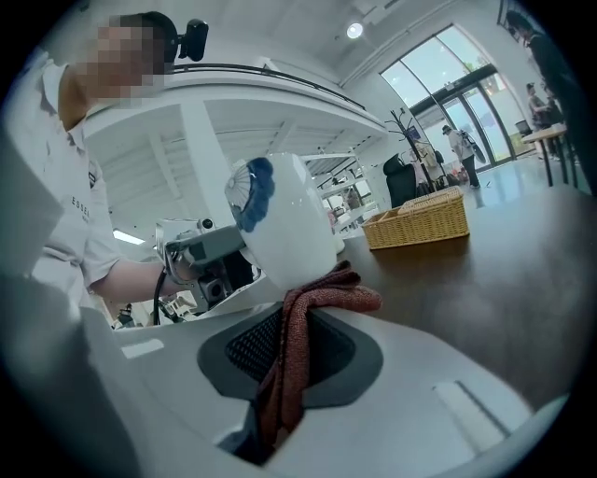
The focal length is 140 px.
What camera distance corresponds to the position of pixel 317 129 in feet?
8.769

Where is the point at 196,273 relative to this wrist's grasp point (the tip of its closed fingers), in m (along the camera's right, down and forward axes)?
(-0.136, 0.003, 0.065)

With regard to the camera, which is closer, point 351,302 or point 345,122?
point 351,302

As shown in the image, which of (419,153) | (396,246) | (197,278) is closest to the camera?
(197,278)

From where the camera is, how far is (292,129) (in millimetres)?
2026

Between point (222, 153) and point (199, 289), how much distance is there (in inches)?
41.51

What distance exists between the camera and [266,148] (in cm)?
261.3

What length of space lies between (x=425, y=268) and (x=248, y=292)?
66.1 centimetres

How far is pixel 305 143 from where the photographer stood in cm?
304.6

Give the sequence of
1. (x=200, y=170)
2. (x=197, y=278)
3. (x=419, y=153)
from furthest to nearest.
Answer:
(x=419, y=153), (x=200, y=170), (x=197, y=278)

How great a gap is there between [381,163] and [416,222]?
16.117ft

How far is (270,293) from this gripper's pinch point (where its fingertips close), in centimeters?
44.2

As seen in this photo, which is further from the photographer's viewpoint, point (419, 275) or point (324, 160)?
point (324, 160)

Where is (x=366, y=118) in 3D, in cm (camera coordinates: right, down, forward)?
(174.8, -293.8, 275.7)

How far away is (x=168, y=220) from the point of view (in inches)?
6.41

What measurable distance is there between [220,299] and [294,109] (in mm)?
2275

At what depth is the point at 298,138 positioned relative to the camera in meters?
2.757

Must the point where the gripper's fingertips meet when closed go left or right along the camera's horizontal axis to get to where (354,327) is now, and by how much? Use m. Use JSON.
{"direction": "right", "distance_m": 0.038}

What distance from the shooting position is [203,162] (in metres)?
0.801

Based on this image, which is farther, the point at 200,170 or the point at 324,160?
the point at 324,160

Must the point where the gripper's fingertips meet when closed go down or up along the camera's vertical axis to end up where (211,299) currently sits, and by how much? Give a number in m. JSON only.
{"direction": "down", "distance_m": 0.044}

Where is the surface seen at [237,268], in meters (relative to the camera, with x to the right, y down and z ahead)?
(-0.090, 0.052, 0.198)

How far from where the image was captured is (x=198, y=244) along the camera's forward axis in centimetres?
14.0

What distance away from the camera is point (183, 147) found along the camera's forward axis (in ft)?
5.126

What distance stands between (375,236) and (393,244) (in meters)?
0.062

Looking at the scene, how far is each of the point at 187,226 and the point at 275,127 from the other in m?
2.657

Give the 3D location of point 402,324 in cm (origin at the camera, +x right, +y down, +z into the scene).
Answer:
(15.5, 13.3, 15.7)
